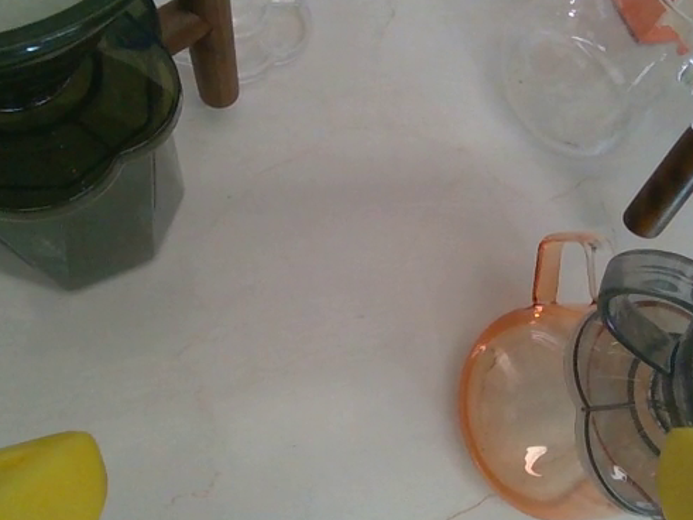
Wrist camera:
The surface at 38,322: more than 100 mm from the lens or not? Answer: Yes.
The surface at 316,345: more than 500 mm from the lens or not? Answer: No.
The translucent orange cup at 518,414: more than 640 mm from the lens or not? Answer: No.
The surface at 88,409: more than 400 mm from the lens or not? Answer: No.
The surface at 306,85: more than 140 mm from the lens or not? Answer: Yes.
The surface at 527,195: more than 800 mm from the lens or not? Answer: No.
